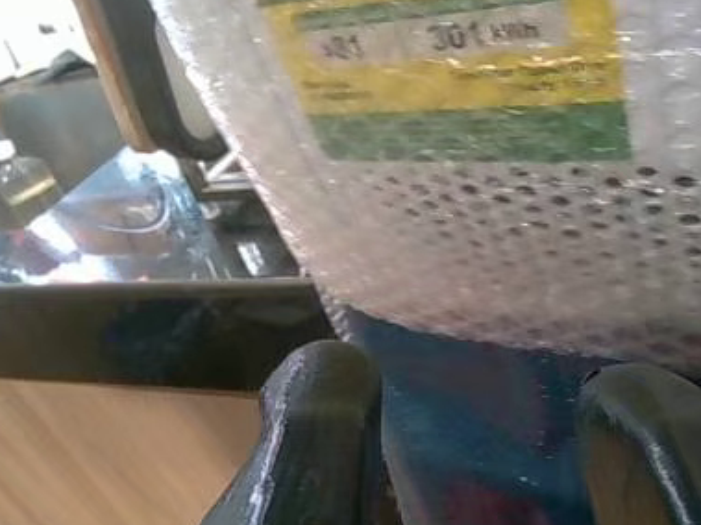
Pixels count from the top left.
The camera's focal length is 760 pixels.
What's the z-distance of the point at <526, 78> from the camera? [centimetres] The depth is 15.4 centimetres.
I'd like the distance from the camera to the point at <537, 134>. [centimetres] Roughly 16.2 centimetres.
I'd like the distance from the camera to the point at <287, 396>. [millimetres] 81 millimetres.
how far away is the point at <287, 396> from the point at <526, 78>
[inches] Approximately 3.9 inches.
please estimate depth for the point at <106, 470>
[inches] About 26.9 inches from the camera.
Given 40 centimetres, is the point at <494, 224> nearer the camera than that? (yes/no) Yes
